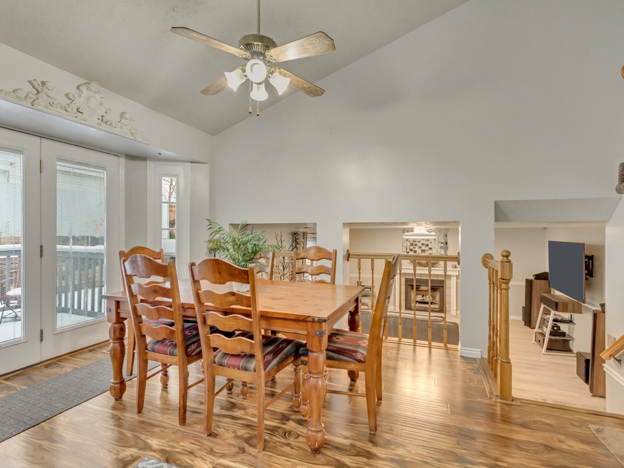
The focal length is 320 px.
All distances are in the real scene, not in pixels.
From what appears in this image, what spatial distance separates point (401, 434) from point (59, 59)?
360 cm

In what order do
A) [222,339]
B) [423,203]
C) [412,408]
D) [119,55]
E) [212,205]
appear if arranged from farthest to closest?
[212,205], [423,203], [119,55], [412,408], [222,339]

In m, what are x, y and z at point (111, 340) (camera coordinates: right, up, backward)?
(-1.37, -0.73, -2.22)

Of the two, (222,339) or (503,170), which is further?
(503,170)

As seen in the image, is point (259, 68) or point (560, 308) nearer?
point (259, 68)

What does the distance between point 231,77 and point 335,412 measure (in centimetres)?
229

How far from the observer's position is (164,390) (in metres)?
2.39

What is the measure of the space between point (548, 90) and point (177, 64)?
3.48 metres

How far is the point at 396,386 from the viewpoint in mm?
2470

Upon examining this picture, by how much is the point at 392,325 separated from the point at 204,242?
3.83 meters

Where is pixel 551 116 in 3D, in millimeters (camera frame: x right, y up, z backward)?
(2233, 1096, -3011)

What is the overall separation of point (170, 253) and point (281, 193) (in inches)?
62.5

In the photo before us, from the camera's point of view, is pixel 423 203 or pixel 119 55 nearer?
pixel 119 55

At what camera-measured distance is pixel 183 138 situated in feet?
12.9

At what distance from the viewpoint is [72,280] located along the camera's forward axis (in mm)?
3259

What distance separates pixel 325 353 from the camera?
1838 millimetres

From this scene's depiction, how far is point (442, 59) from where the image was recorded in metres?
3.34

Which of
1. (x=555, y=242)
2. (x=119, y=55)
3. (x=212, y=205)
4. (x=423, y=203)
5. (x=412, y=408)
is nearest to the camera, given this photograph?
(x=412, y=408)

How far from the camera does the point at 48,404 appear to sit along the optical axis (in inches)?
87.0

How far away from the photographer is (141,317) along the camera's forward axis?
81.1 inches

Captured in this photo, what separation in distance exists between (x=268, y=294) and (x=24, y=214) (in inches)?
93.6

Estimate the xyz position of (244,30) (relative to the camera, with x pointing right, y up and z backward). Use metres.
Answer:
(-0.59, 1.80, -2.86)

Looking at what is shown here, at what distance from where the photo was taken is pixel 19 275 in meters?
2.82
